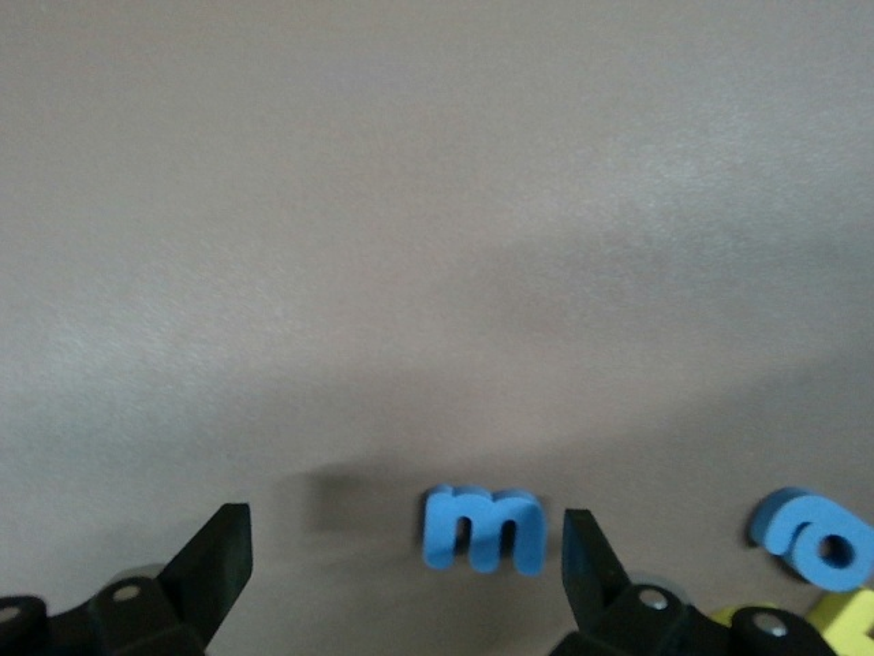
Q: If the round blue letter near (820,540) had been mistakenly moved to exactly where the small blue m-shaped lowercase letter near (482,529) is, which way would it need to go back in the image, left or right? Return JSON.
A: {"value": "right"}
Q: If the arm swaps the places of the small blue m-shaped lowercase letter near (482,529) and the round blue letter near (820,540), which way does the round blue letter near (820,540) travel in the image, left or right? Return JSON.
A: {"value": "left"}
